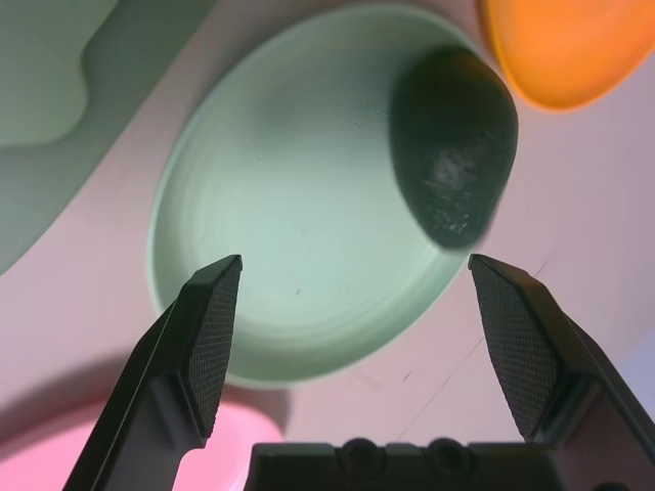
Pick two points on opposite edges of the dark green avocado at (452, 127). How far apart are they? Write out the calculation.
Physical size ≈ 9.9 cm
Edges: (452, 45), (452, 249)
Apparent size = 249 − 45 = 204 px
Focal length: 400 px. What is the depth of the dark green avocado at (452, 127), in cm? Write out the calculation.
Distance from the camera = focal length × physical size ÷ apparent size = 400 × 9.9 ÷ 204 = 19.4 cm
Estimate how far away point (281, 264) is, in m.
0.205
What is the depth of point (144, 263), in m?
0.175
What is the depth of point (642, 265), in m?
0.465
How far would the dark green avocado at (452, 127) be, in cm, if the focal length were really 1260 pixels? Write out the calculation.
Distance from the camera = focal length × physical size ÷ apparent size = 1260 × 9.9 ÷ 204 = 61.1 cm
